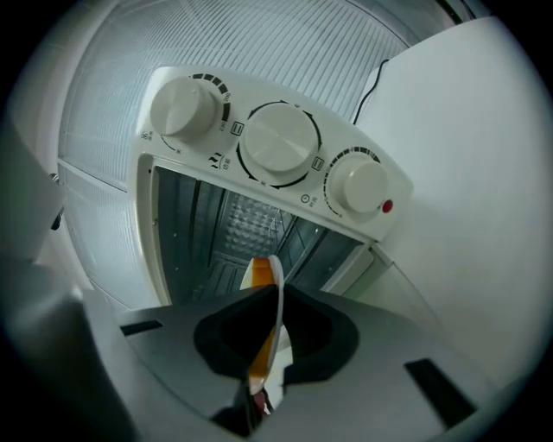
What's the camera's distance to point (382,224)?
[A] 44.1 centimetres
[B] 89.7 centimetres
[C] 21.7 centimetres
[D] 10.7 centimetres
D
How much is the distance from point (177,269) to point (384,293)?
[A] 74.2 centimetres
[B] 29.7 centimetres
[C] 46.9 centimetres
B
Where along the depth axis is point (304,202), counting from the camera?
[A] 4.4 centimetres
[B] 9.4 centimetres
B
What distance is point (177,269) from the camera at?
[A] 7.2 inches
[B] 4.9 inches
A
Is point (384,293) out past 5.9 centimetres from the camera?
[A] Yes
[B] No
A
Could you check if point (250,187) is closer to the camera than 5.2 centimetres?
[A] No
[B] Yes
A
